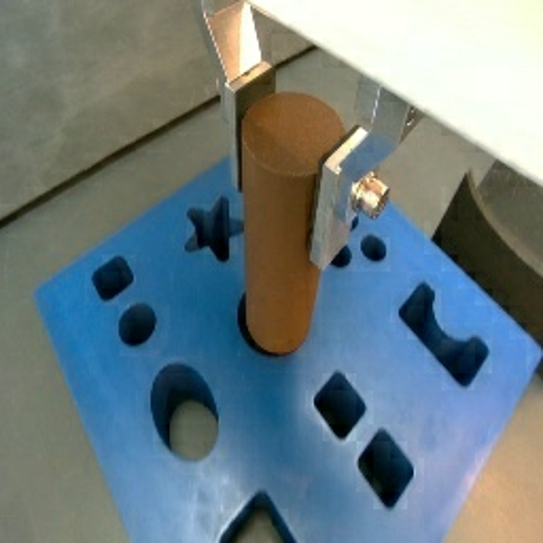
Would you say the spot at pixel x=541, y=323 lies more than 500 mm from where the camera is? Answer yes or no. no
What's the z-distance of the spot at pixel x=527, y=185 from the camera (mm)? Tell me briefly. 296 mm from the camera.
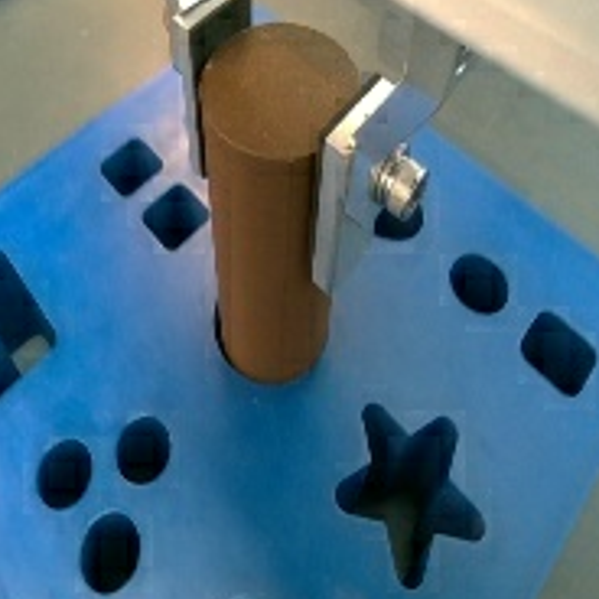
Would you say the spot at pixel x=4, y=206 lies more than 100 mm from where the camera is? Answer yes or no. yes
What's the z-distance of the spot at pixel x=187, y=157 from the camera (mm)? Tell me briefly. 226 mm from the camera.
